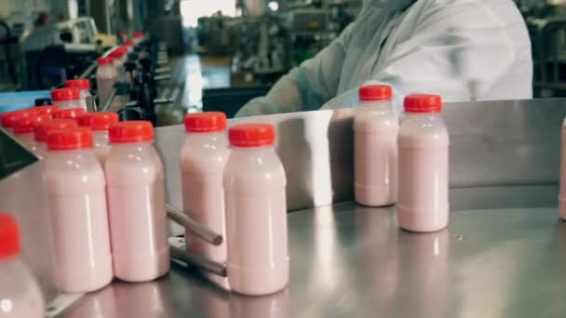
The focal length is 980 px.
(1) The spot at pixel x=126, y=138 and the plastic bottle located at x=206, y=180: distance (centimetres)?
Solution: Somewhere around 9.8 cm.
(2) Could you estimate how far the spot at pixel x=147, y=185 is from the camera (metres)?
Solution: Estimated at 0.882 m.
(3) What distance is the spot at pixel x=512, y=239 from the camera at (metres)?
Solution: I'd say 1.041 m.
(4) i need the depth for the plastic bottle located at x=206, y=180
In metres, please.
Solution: Roughly 0.919 m.
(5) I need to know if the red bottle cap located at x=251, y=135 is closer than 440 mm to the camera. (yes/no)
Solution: no
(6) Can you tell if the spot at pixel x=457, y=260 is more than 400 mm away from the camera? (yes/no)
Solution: yes
